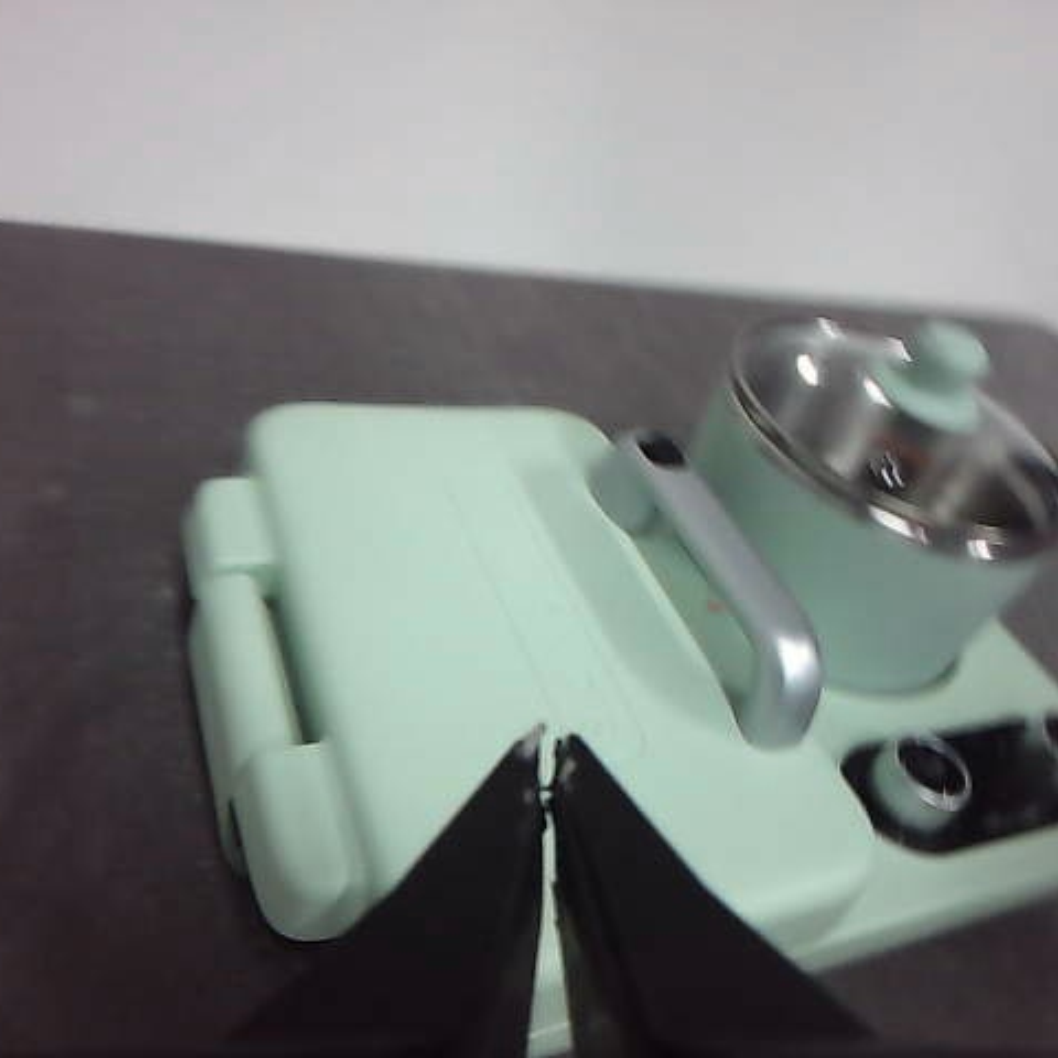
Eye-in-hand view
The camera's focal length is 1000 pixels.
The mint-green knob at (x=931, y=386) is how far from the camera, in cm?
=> ~40.9 centimetres
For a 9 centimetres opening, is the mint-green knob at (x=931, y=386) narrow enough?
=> yes
